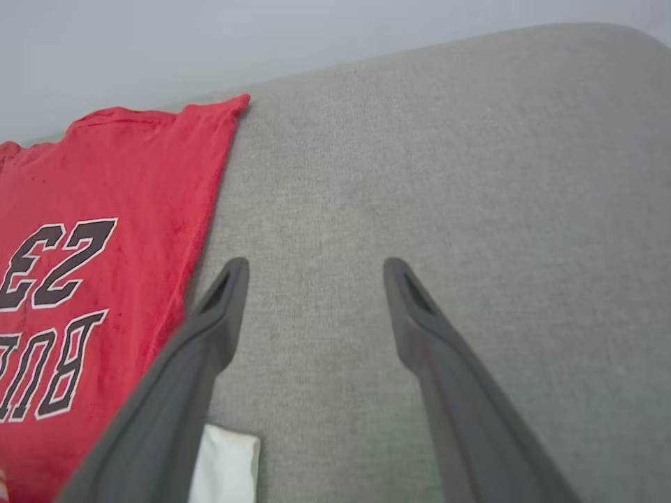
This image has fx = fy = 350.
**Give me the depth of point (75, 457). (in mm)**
179 mm from the camera.

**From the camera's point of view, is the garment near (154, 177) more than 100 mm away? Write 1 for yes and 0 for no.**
1

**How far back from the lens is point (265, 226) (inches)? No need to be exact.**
Estimated at 10 in.

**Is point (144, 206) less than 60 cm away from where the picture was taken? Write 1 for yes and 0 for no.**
1

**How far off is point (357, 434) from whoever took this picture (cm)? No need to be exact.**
Point (357, 434) sits about 17 cm away.

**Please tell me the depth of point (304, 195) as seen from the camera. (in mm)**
The depth is 256 mm.

